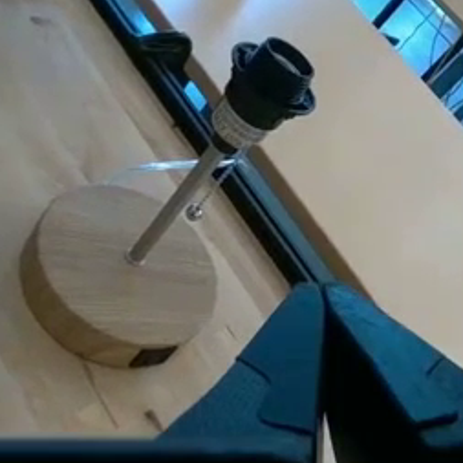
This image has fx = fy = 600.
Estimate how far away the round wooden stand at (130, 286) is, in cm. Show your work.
Physical span: about 13.0 cm
Opposite edges: (36, 224), (196, 330)
Span in the image = sqrt((196 - 36)^2 + (330 - 224)^2) = 192 px
Depth = focal length * physical span / span in the image = 600 * 13.0 / 192 = 40.6 cm
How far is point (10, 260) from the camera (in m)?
0.404
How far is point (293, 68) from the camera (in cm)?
31.8
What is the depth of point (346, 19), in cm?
130.4
